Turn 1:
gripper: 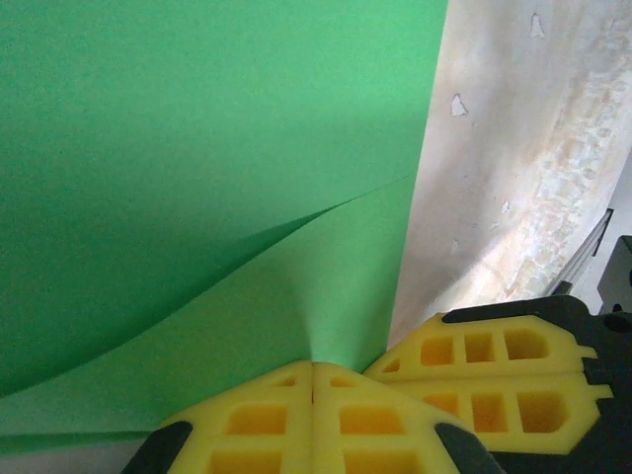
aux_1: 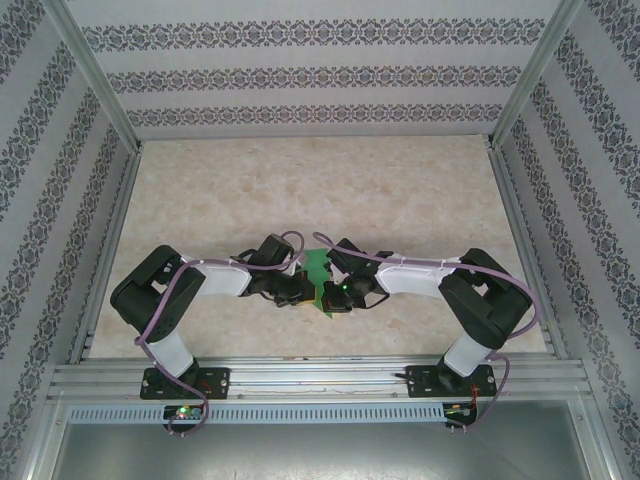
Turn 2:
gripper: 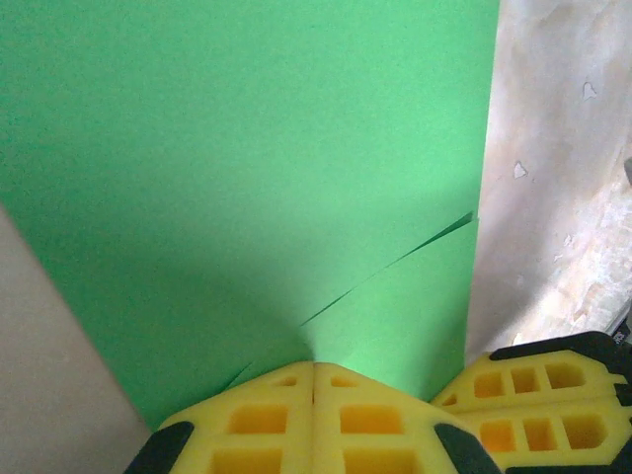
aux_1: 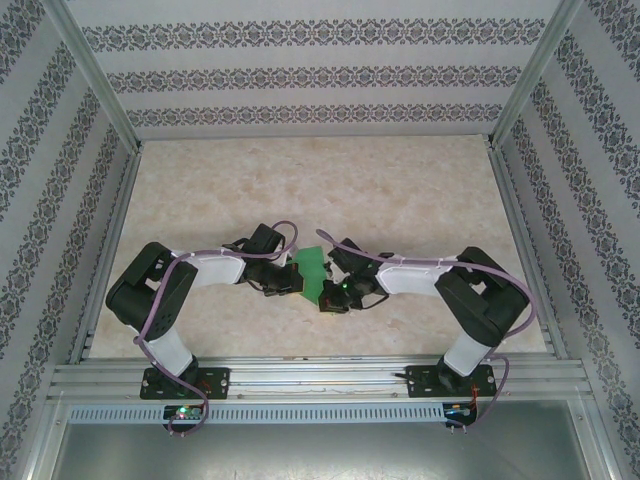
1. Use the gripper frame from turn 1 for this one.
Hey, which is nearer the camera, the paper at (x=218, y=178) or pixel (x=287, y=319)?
the paper at (x=218, y=178)
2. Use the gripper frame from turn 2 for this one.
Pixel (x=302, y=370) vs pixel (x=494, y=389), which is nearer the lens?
pixel (x=302, y=370)
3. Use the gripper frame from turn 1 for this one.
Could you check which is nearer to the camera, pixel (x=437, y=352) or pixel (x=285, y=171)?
pixel (x=285, y=171)
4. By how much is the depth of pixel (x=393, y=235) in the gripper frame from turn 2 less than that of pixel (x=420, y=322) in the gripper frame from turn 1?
4.8 centimetres
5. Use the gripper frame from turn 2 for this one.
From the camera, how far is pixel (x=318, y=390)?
around 7.6 centimetres
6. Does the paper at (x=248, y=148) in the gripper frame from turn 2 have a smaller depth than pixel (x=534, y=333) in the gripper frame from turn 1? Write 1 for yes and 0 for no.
1
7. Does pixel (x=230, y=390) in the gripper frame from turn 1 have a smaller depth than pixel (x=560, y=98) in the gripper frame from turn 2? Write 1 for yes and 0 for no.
1
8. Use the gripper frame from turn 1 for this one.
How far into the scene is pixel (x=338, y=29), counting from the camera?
around 6.7 centimetres
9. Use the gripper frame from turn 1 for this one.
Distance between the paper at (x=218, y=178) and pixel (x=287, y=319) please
around 3.6 centimetres
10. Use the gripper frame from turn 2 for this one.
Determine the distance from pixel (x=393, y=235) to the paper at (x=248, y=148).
around 4.7 centimetres
